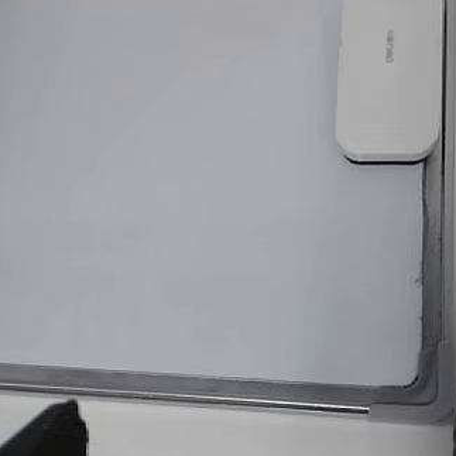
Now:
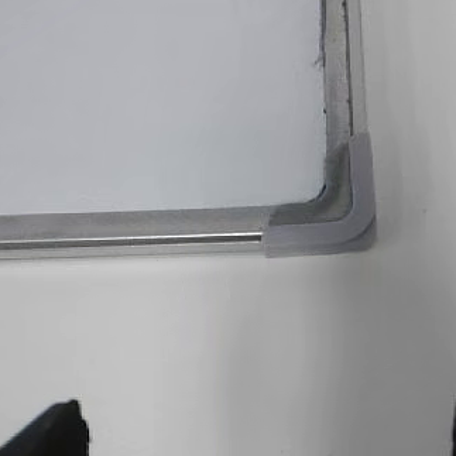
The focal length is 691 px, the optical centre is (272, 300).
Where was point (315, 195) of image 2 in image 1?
[410, 382]
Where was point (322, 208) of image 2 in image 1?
[415, 393]
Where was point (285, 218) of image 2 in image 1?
[386, 398]
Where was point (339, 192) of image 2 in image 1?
[428, 382]
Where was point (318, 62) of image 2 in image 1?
[418, 281]
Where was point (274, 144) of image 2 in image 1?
[381, 340]
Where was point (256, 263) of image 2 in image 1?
[360, 427]
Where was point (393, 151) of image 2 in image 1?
out of view
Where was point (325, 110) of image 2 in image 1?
[421, 318]
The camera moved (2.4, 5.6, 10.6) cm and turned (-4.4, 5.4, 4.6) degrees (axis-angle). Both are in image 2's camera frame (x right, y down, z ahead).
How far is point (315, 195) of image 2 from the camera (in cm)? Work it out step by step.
Same point in image 1: (410, 382)
Lens distortion: small
With the camera's turn undone = (410, 382) rotated by (4.4, -5.4, -4.6) degrees = (347, 319)
Disparity in y = 319 - 195 = 124 px
Pixels from centre = 319 - 300 = 19 px
Depth = (focal length * move down - pixels from centre * move ahead) / disparity = (691 * 5.6 - 19 * 10.6) / 124 = (3869.6 - 201.4) / 124 = 3668.2 / 124 = 29.6 cm
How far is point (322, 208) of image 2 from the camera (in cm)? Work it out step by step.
Same point in image 1: (415, 393)
Lens distortion: small
With the camera's turn undone = (415, 393) rotated by (4.4, -5.4, -4.6) degrees = (352, 330)
Disparity in y = 330 - 208 = 122 px
Pixels from centre = 330 - 300 = 30 px
Depth = (focal length * move down - pixels from centre * move ahead) / disparity = (691 * 5.6 - 30 * 10.6) / 122 = (3869.6 - 318) / 122 = 3551.6 / 122 = 29.1 cm
